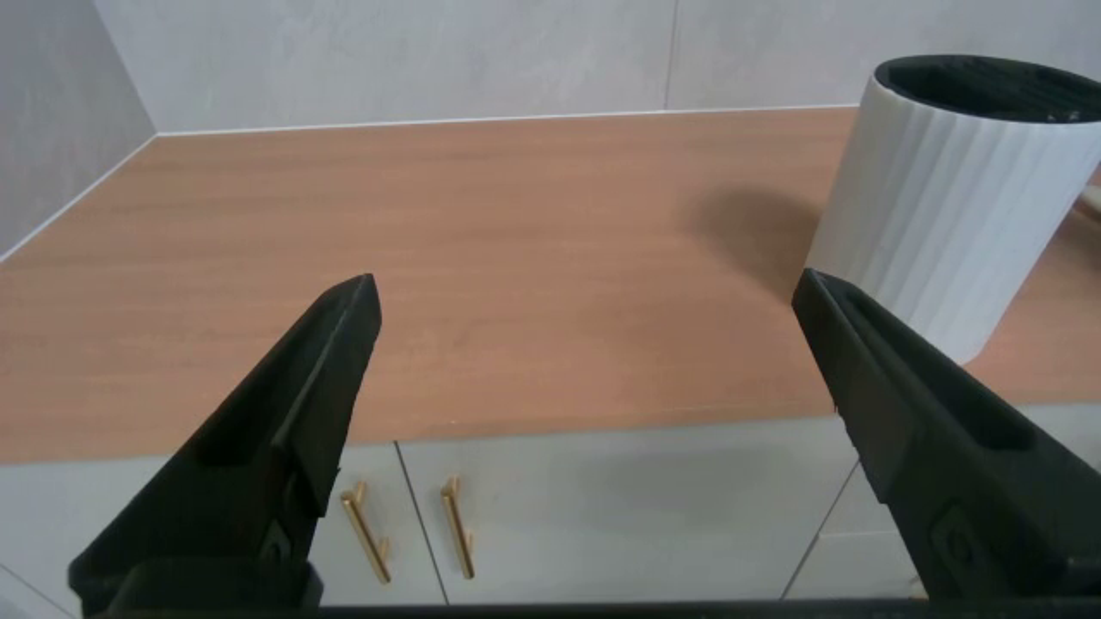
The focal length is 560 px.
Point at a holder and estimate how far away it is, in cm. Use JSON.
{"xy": [955, 189], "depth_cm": 33.9}
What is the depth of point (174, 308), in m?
0.506
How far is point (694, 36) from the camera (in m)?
0.783
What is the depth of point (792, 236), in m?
0.581
